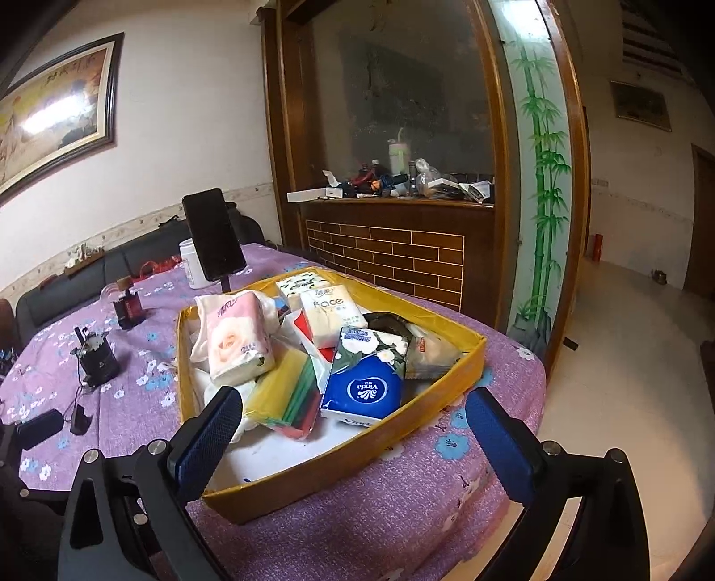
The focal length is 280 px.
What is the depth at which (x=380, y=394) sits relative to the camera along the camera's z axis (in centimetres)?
17.8

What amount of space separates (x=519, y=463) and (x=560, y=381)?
1486 millimetres

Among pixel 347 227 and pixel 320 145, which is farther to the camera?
pixel 320 145

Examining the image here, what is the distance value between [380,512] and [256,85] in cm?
241.1

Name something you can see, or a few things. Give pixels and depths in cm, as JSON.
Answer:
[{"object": "pink tissue pack", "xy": [233, 340], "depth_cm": 20.7}, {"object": "blue Vinda tissue pack", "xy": [362, 389], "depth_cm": 17.9}, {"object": "tray", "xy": [447, 389], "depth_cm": 18.4}]

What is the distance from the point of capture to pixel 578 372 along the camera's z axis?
1102 millimetres

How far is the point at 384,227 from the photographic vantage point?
1.045m

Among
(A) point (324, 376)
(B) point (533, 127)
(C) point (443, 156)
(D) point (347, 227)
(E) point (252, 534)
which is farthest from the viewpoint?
(D) point (347, 227)

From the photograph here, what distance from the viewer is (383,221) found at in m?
1.037

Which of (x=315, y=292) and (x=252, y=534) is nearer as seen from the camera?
(x=252, y=534)

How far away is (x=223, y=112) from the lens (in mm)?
1441

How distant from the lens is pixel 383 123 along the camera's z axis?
1064mm

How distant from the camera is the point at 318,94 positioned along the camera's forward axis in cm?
131.5

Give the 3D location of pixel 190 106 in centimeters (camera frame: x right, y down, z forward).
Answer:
(-112.8, -140.2, 126.1)

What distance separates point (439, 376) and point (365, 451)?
0.084 meters

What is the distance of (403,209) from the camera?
0.949 m

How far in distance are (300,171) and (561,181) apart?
1.386 m

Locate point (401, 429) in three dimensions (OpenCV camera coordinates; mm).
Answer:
(32, 79, 166)
